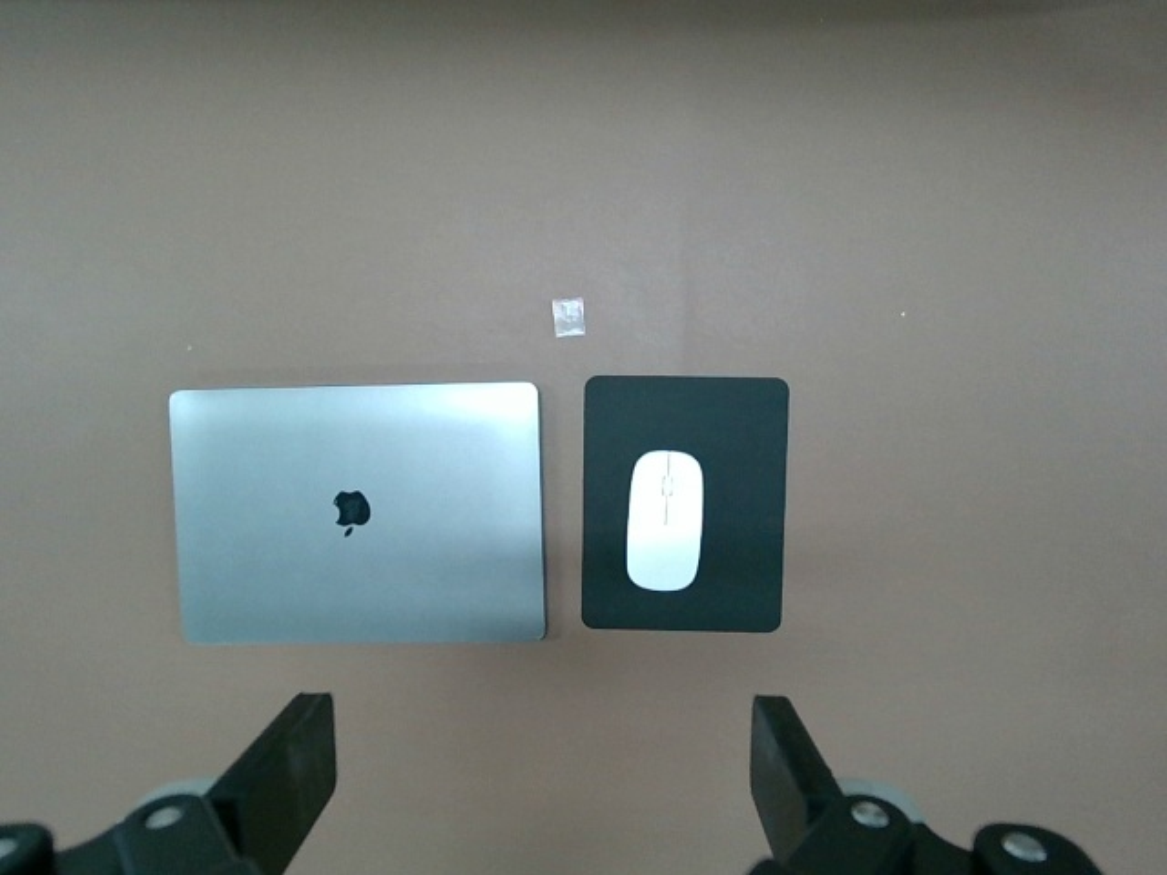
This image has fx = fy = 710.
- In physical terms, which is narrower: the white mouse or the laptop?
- The white mouse
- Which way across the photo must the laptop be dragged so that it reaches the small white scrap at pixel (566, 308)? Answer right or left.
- Right
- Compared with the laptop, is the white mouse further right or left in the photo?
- Right
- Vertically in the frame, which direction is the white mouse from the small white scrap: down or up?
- Down
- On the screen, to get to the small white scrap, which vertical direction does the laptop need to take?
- Up
